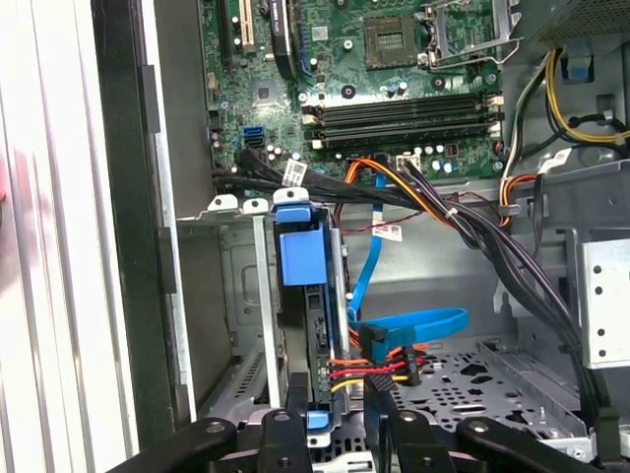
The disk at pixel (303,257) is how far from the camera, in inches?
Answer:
The depth is 7.6 in.
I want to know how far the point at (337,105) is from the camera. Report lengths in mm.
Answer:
It's about 321 mm away.
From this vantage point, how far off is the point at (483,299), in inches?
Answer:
It's roughly 13.6 in from the lens.
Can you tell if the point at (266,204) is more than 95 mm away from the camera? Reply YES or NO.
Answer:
YES
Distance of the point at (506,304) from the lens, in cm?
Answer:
Approximately 29.4 cm.
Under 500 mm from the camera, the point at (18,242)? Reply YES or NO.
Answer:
YES
